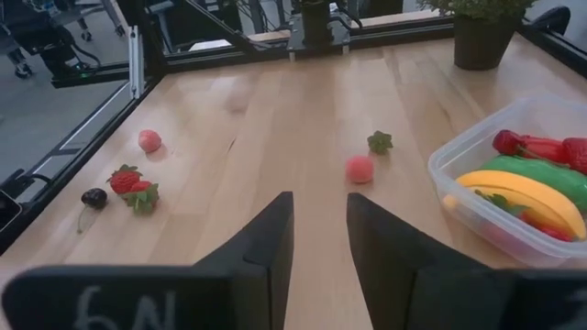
Question: If you covered the left half of this photo with your hand, would most of the banana still be visible?
Answer: Yes.

Question: Suppose the banana and the pink fruit near 149,138 were aligned directly in front of the lens, one behind the other. Which would hide the other, the pink fruit near 149,138 or the banana?
Answer: The banana.

Question: Looking from the camera, where would a wedge on the banana stop it from drifting sideways into the pink fruit near 149,138, right or left?
Answer: Left.

Question: On which side should I place a label so it sits over the pink fruit near 149,138, left or right?
Answer: Left.

